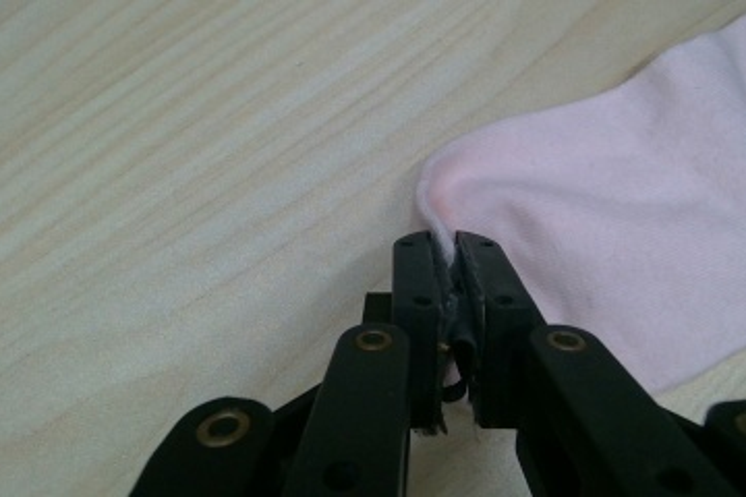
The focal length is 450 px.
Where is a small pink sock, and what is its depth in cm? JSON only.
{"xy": [651, 191], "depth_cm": 10.2}
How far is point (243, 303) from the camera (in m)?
0.113
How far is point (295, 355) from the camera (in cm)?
10.9
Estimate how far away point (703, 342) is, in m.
0.094
